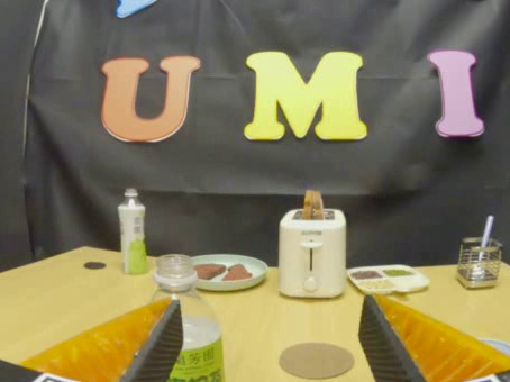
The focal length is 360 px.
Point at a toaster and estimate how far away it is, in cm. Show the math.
Location: (312, 253)
Edges: (279, 253), (345, 253)
Size in pixels = 345 - 279 = 66 px
Actual size ≈ 11.9 cm
Distance = focal length * actual size / size in pixels = 360 * 11.9 / 66 = 64.9 cm
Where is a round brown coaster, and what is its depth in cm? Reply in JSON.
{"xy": [317, 361], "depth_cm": 36.8}
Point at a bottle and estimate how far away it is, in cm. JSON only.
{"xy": [191, 361], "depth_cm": 19.5}
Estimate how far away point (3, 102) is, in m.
0.834
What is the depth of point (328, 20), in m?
0.991
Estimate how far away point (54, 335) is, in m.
0.359
